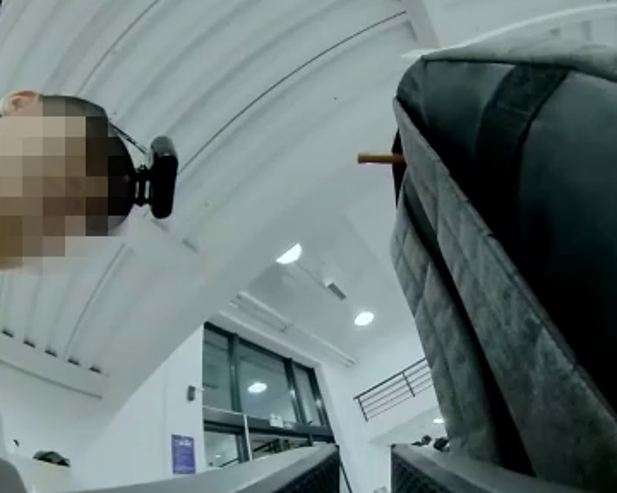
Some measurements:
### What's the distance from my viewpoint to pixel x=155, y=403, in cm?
approximately 274.2 cm

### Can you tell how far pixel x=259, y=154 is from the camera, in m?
approximately 1.453 m

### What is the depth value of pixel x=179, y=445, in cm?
approximately 255.3 cm

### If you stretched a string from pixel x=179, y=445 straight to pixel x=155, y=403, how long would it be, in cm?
approximately 60.4 cm

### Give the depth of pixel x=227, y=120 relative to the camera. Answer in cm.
approximately 134.3 cm

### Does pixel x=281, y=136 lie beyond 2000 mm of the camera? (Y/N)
N

